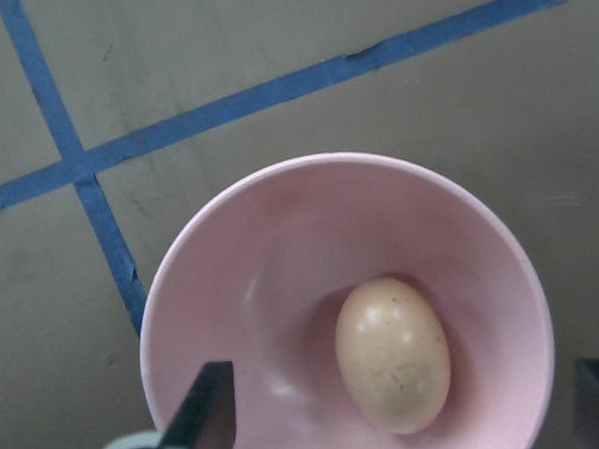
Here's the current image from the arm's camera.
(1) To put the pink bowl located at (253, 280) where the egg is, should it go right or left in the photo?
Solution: Right
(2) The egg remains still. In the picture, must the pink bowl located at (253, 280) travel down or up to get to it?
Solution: Down
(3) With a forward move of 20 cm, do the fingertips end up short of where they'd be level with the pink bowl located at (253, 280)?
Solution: No
